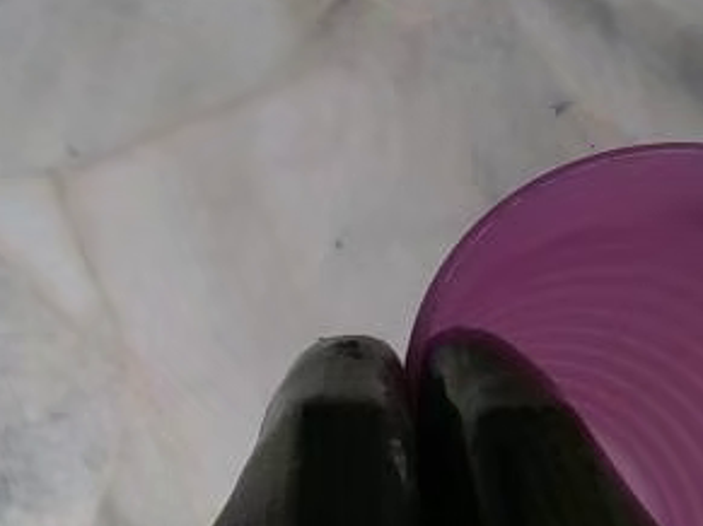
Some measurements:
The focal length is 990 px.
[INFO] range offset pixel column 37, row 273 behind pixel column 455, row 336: 26.2 inches
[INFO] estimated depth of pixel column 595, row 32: 33.1 inches
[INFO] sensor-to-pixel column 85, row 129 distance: 31.5 inches
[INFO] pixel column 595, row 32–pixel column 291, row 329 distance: 14.3 inches
